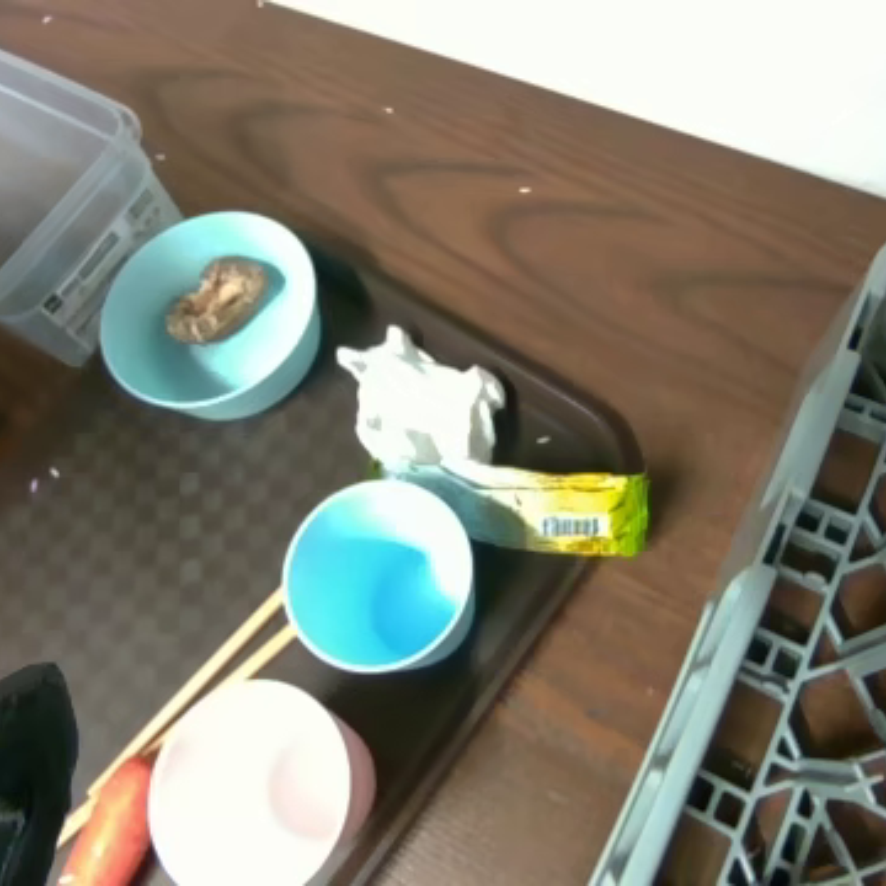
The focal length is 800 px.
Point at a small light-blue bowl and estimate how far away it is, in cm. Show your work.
Pixel: (225, 380)
Opposite edges: (102, 316), (318, 316)
Span in the image = 318 - 102 = 216 px
Physical span: about 12.2 cm
Distance = focal length * physical span / span in the image = 800 * 12.2 / 216 = 45.2 cm
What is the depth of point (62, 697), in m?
0.09
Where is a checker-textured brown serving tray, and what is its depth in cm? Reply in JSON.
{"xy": [97, 564], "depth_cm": 42.6}
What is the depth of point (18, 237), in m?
0.52
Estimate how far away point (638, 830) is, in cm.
28.5
